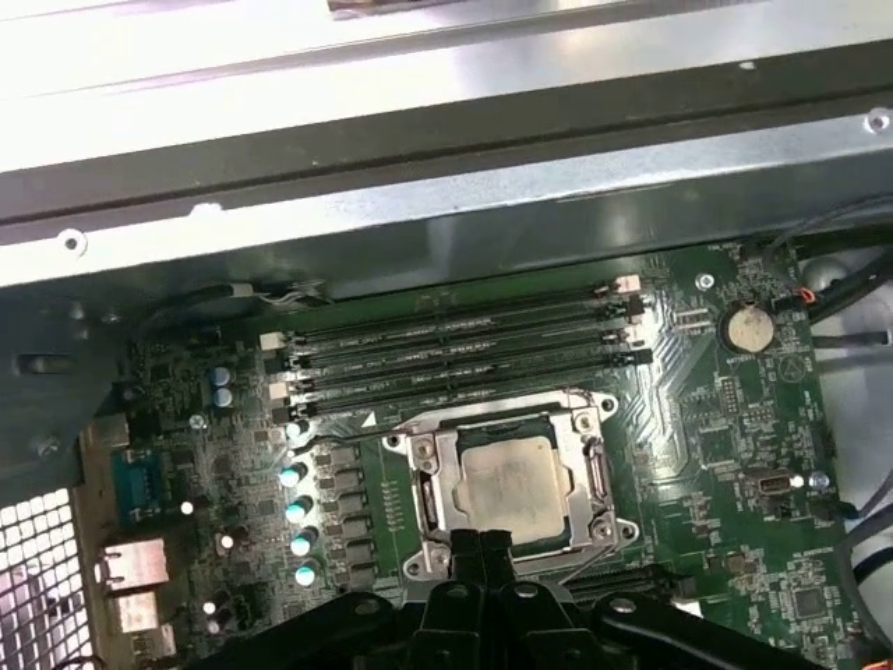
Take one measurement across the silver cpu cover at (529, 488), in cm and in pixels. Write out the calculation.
True size: about 8.2 cm
Edge pixels: (416, 507), (607, 476)
Size in the image = sqrt((607 - 416)^2 + (507 - 476)^2) = 193 px
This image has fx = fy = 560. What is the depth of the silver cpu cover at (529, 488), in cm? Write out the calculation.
Distance = focal length * true size / size in the image = 560 * 8.2 / 193 = 23.8 cm
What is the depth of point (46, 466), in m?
0.191
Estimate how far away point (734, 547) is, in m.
0.240
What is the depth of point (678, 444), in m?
0.241
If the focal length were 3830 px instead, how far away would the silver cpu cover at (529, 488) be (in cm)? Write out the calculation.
Distance = focal length * true size / size in the image = 3830 * 8.2 / 193 = 162.7 cm
